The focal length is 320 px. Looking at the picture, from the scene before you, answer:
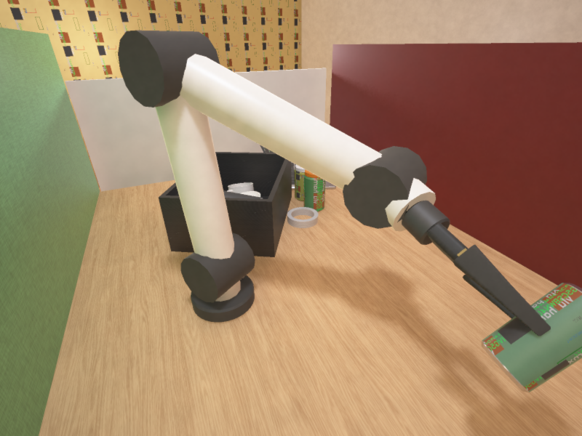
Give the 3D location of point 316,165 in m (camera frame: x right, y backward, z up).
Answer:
(0.040, -0.510, 0.084)

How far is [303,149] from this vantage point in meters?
0.498

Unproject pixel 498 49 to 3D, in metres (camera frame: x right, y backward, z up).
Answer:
(0.503, -0.775, 0.408)

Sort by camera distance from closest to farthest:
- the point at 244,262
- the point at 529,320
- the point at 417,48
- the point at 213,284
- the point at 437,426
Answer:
the point at 529,320
the point at 437,426
the point at 213,284
the point at 244,262
the point at 417,48

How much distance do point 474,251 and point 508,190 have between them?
571 mm

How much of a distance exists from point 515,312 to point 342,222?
2.286 ft

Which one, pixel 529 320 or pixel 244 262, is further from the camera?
pixel 244 262

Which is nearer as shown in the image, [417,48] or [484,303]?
[484,303]

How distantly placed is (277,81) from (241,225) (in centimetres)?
91.9

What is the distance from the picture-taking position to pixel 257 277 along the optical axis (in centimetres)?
80.3

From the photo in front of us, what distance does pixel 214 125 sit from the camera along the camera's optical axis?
1.460 m

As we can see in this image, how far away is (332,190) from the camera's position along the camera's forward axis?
126.7cm

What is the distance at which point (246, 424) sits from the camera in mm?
495

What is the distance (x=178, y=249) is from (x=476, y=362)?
2.472 feet

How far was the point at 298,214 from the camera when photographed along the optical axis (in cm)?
108.8

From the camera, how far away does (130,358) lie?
1.976 feet

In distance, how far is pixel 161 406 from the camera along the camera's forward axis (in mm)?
521

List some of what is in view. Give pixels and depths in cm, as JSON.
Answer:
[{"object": "jar", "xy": [313, 192], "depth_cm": 106.7}]
